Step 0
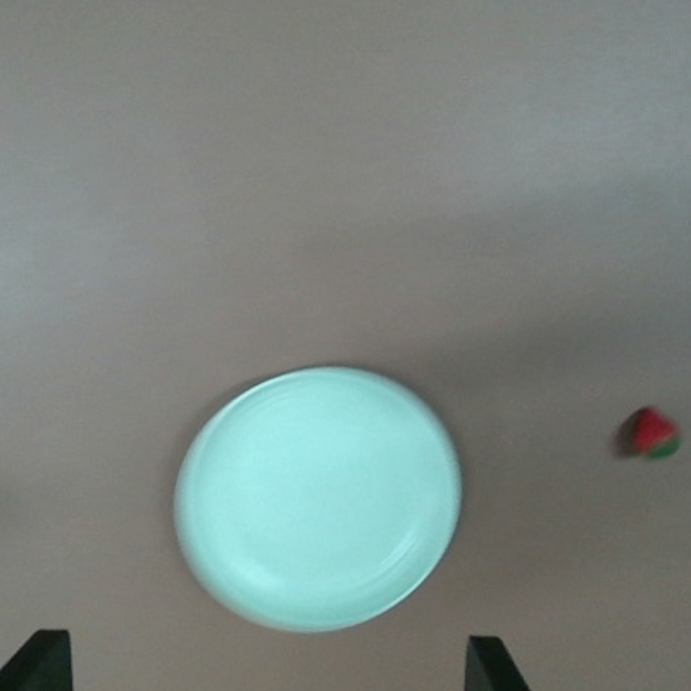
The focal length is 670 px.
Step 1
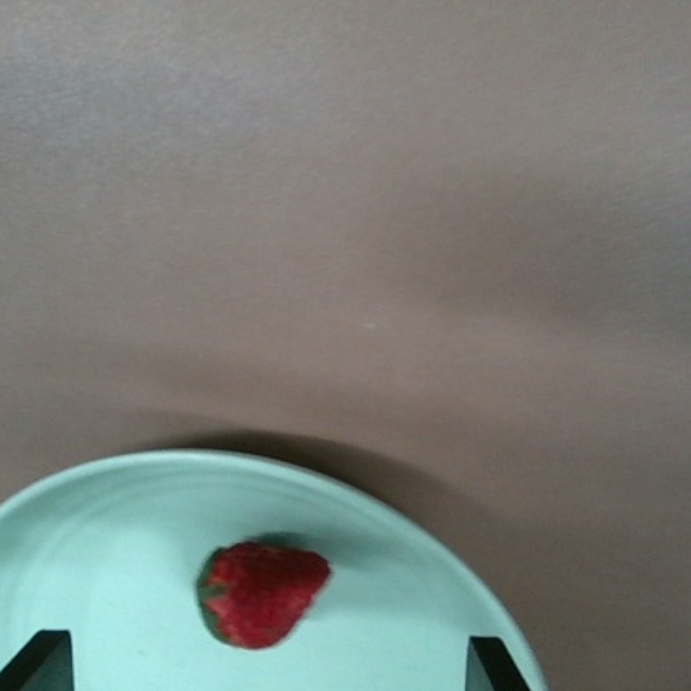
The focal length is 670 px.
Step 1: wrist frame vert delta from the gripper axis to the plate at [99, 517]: 2.8 cm up
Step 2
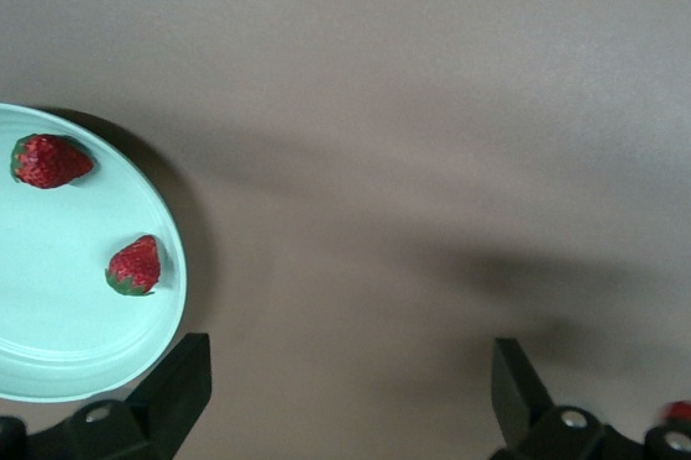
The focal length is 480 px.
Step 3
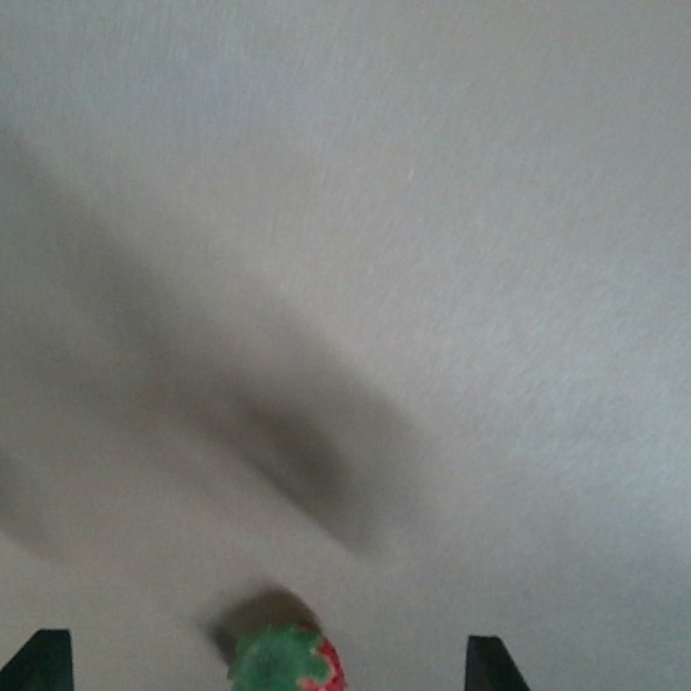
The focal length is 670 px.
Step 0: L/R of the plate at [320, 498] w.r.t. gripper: Right
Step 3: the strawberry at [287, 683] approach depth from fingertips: 1.8 cm
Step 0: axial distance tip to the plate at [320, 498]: 33.5 cm
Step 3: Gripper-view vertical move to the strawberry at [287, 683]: Down
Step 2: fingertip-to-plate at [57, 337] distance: 26.5 cm
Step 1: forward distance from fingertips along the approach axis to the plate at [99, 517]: 4.6 cm
